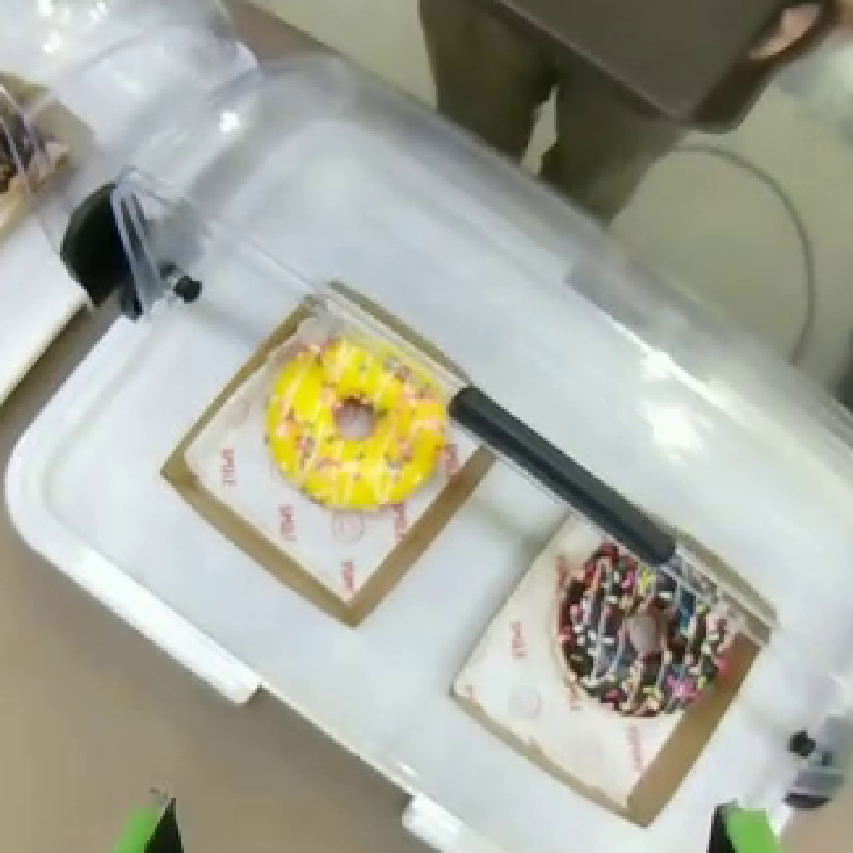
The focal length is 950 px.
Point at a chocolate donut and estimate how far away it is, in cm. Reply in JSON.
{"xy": [644, 639], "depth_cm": 48.0}
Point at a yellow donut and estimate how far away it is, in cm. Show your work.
Pixel: (353, 473)
Edges: (271, 394), (435, 464)
Span in the image = sqrt((435 - 271)^2 + (464 - 394)^2) = 178 px
Physical span: about 9.2 cm
Depth = focal length * physical span / span in the image = 950 * 9.2 / 178 = 49.1 cm
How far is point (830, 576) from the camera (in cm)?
34.2
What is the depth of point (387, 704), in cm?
49.5
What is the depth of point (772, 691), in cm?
50.4
